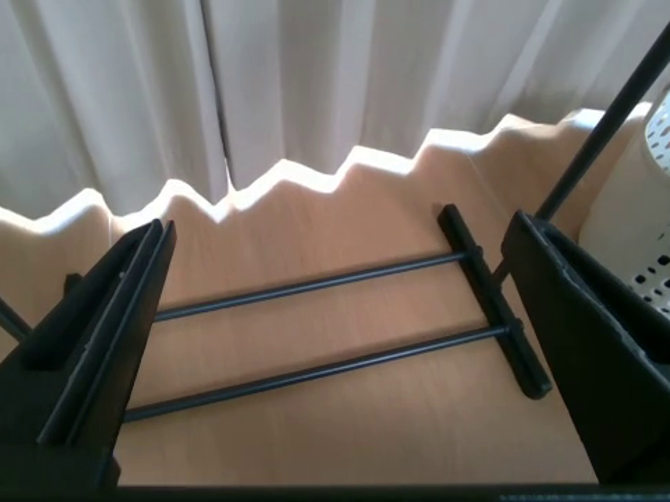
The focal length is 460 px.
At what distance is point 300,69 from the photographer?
81.3 cm

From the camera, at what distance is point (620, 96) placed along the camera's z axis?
1.715ft

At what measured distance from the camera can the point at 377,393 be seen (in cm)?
75.8

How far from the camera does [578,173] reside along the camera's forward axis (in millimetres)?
607

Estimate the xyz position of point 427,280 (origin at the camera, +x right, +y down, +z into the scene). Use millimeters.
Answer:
(176, 56, 896)

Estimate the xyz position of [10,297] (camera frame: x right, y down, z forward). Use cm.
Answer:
(-60.2, 8.7, 80.3)

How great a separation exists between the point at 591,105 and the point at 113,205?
1.09m

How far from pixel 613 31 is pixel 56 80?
1.03 m

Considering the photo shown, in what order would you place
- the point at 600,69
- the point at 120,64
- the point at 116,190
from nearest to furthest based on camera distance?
the point at 120,64 < the point at 116,190 < the point at 600,69

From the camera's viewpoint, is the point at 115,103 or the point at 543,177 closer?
the point at 115,103

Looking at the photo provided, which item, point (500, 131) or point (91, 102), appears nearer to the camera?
point (91, 102)

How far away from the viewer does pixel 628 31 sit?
37.57 inches

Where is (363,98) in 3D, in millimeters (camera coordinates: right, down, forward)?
(56, -313, 936)

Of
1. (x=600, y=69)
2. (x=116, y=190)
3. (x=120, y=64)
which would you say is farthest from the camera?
(x=600, y=69)

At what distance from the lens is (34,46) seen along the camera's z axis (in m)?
0.63

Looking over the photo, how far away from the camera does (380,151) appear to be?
105.5cm

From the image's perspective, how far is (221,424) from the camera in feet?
2.32

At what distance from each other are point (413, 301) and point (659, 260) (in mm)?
396

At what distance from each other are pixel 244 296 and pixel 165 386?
0.21 metres

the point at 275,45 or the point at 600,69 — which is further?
the point at 600,69

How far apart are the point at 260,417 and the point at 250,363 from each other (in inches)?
3.69

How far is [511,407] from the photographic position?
76.2cm

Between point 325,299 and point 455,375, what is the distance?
0.26 meters
